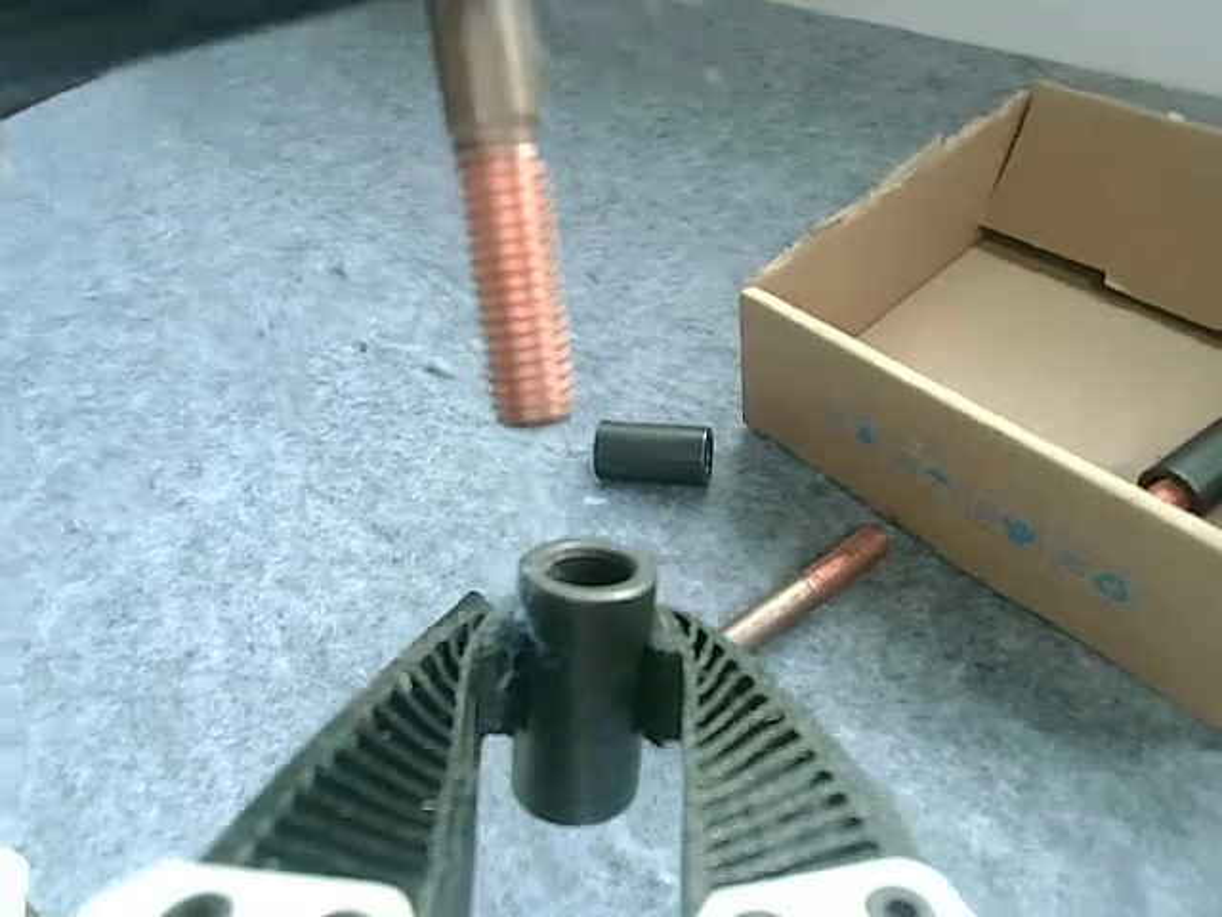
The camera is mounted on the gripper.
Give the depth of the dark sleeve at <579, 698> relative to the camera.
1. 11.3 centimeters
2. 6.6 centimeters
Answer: 1
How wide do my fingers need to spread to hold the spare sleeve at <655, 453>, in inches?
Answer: 0.7 inches
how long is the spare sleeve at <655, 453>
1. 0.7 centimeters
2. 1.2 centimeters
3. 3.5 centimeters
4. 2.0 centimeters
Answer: 3
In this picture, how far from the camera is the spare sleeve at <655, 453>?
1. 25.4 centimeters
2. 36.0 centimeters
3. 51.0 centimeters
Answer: 1
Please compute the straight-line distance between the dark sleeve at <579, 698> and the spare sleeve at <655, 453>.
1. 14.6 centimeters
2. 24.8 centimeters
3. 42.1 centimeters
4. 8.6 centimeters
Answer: 1
